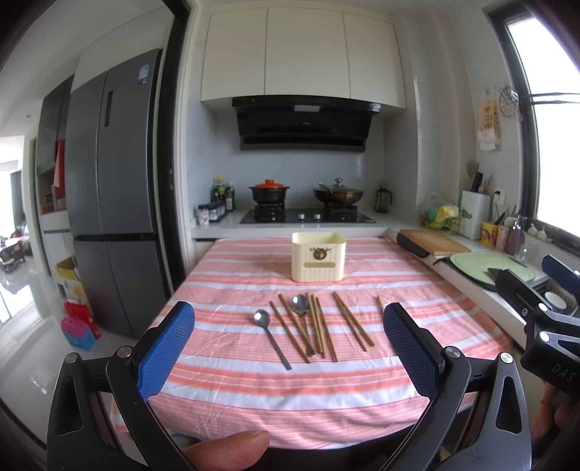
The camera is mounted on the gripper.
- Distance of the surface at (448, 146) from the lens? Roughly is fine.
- That's 0.99m.
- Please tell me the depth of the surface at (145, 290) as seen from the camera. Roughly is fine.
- Around 1.11m.
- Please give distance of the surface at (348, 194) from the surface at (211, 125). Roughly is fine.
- 1.02m
